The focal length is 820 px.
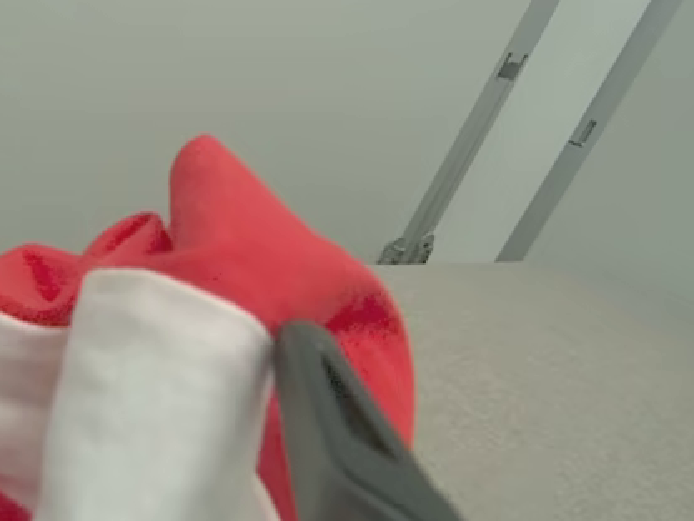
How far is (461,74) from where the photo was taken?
1.128 m

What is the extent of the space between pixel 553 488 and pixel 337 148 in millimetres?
670

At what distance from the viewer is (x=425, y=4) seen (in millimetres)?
986

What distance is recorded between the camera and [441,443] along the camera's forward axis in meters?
0.403

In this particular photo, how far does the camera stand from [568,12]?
3.329 feet

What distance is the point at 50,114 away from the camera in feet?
2.249

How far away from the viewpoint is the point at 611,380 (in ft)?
1.832

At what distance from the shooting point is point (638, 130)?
935mm

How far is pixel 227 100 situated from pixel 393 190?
37.8cm

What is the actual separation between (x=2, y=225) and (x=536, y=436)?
0.496 m

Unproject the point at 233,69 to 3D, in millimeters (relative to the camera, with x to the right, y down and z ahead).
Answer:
(-113, -190, 820)

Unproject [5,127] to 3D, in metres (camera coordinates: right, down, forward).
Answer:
(-0.287, -0.116, 0.658)

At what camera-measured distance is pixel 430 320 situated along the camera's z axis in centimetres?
53.7

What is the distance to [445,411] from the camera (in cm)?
43.2

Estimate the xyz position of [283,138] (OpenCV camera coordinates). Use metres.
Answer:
(-0.073, -0.136, 0.940)
